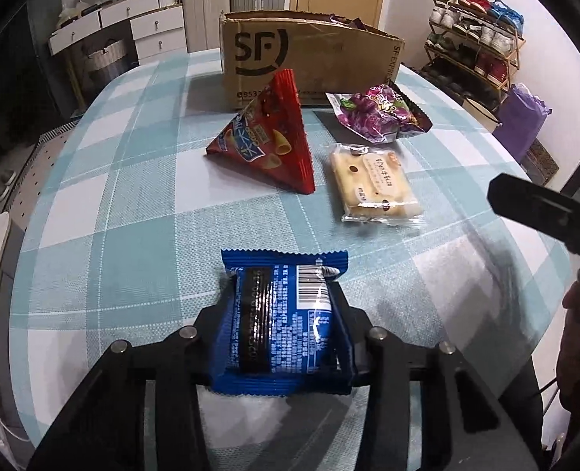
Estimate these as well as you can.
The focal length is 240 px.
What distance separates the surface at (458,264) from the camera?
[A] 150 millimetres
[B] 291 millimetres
A
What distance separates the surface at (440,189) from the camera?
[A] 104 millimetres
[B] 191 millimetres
B
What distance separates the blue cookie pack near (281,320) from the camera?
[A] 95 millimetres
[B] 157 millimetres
A
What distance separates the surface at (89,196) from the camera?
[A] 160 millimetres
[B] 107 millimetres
A
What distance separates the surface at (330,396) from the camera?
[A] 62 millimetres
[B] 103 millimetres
B
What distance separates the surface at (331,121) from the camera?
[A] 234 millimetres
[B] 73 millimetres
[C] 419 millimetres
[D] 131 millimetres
A
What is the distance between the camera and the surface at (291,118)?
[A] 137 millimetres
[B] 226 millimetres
A
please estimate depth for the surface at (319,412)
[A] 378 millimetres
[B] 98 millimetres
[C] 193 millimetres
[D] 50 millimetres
B
